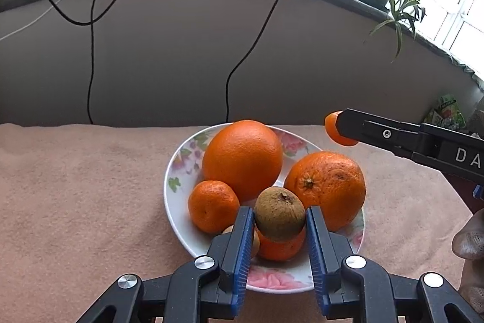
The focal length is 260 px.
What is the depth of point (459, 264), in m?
0.250
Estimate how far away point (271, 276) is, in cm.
16.4
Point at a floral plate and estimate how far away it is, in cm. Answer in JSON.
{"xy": [276, 278], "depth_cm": 16.2}
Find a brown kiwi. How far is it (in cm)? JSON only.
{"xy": [279, 209], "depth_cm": 11.3}
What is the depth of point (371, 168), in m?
0.349
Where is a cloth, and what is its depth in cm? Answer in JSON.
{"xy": [95, 196], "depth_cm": 17.7}
